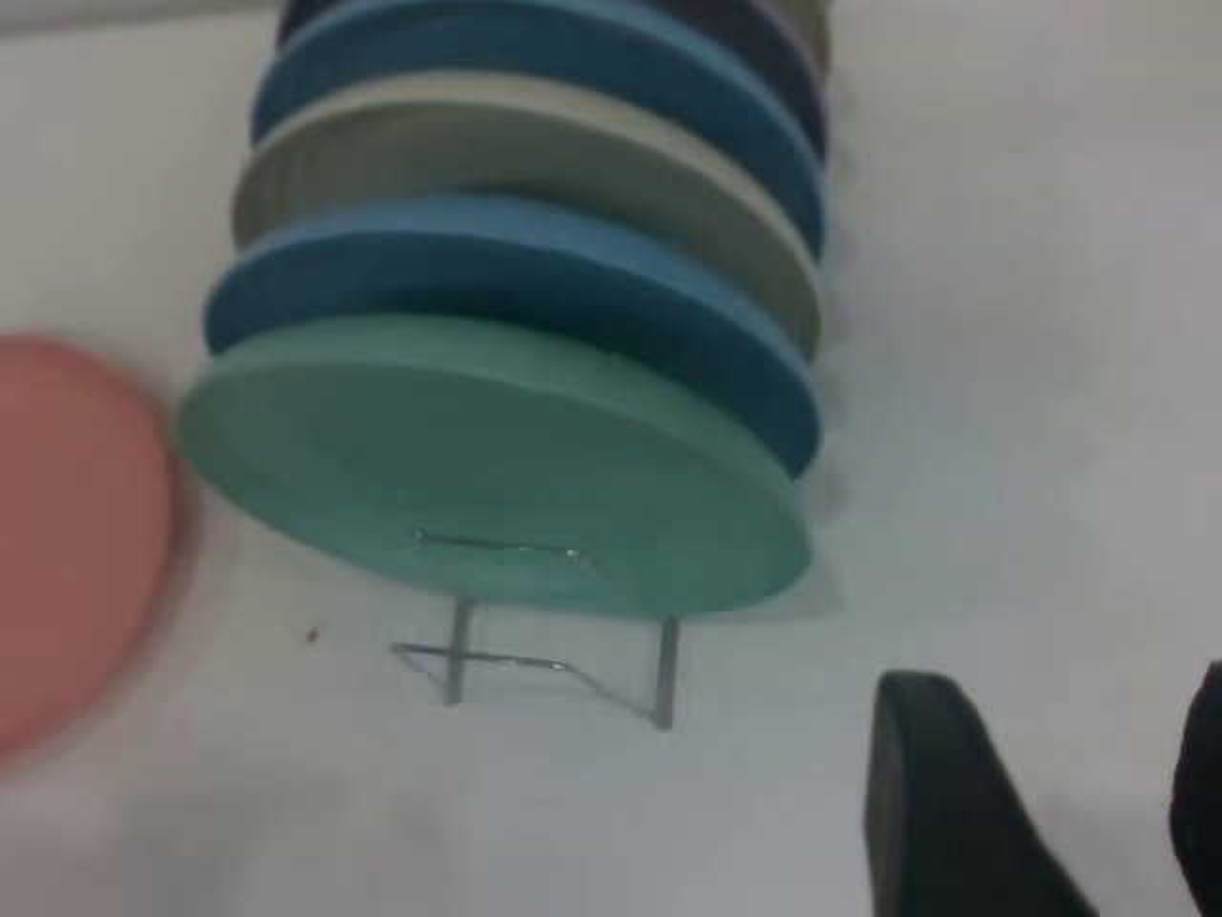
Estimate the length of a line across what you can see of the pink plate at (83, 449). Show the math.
Real span: about 15.9 cm
Opposite edges: (85, 356), (85, 709)
Span in pixels = 709 - 356 = 353 px
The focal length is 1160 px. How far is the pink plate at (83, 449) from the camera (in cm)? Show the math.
Depth = focal length * real span / span in pixels = 1160 * 15.9 / 353 = 52.2 cm
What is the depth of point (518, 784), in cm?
43.6
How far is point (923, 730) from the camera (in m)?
0.11
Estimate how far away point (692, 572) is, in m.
0.39
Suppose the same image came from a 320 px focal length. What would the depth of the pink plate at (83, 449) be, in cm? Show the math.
Depth = focal length * real span / span in pixels = 320 * 15.9 / 353 = 14.4 cm
